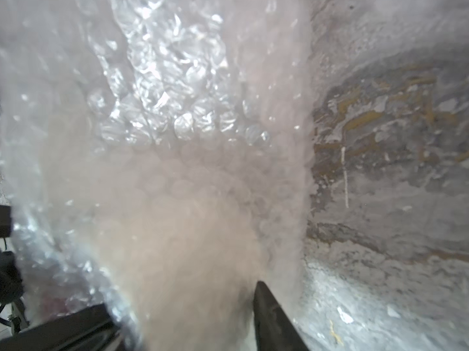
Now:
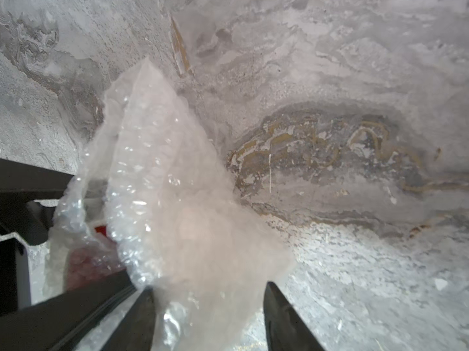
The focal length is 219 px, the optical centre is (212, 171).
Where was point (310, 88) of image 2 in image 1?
[418, 24]
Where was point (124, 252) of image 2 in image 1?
moved
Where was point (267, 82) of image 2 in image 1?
[329, 32]
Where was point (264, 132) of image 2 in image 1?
[329, 113]
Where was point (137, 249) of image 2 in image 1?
moved
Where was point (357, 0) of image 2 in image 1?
out of view
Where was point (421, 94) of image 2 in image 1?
out of view
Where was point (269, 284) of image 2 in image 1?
on the gripper
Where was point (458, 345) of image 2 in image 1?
out of view
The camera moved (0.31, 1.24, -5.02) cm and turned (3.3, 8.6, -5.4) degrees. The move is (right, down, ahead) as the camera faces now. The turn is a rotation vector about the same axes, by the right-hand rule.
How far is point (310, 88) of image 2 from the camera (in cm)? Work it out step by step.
Same point in image 1: (418, 24)
Lens distortion: small, but non-square pixels can throw off triangulation
Depth by eye ≈ 14.7 cm
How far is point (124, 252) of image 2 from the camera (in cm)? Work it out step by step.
Same point in image 1: it moved, so can't triangulate
Depth by eye ≈ 9.3 cm
